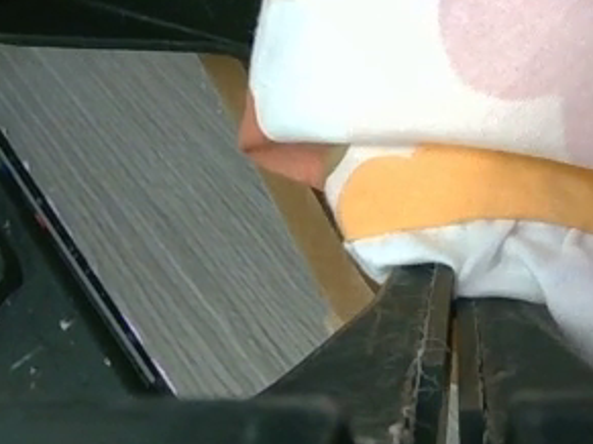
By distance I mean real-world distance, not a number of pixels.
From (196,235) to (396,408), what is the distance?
28.7 centimetres

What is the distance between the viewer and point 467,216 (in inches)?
4.73

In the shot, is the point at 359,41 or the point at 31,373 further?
the point at 31,373

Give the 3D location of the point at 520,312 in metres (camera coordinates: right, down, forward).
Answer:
(0.027, 0.011, 0.104)

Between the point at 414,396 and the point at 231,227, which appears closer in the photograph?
the point at 414,396

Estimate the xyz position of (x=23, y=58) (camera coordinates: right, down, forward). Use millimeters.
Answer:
(-130, -81, 456)

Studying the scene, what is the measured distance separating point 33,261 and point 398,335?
0.33 meters

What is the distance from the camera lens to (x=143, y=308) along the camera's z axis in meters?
0.36

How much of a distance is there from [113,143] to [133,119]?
14 millimetres

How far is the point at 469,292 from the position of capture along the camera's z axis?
0.11 metres

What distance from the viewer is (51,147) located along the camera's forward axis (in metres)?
0.42

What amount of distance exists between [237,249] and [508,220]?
23.5 cm

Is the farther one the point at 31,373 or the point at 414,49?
the point at 31,373

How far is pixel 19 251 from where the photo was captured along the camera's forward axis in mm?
407

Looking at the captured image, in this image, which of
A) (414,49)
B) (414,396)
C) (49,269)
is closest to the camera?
(414,396)

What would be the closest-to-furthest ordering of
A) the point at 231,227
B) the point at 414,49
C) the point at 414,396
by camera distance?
the point at 414,396 → the point at 414,49 → the point at 231,227

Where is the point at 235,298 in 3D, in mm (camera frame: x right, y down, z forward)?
(-21, 28, 341)

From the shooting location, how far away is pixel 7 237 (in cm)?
41.3

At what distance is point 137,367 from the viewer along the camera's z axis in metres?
0.36

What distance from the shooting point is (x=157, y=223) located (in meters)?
0.37

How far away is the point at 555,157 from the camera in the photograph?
0.384 feet

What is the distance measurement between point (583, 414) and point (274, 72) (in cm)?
11.4

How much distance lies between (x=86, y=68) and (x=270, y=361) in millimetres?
181
